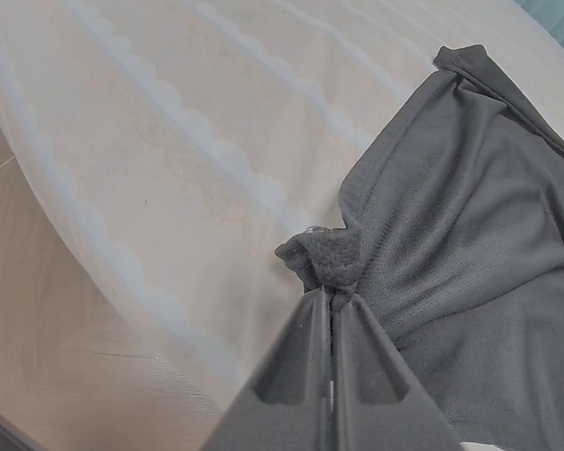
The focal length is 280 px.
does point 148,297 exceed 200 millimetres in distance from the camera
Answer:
No.
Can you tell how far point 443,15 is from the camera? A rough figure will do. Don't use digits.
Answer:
Two hundred eighty-nine millimetres.
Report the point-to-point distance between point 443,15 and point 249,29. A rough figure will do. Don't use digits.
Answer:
Three hundred thirty-one millimetres.
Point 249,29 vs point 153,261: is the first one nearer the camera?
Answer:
No.
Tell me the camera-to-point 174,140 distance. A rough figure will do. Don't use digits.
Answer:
One hundred forty-six millimetres.
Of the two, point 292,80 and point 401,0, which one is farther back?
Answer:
Point 401,0.
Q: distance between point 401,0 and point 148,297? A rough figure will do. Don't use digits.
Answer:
Four hundred twenty-seven millimetres.
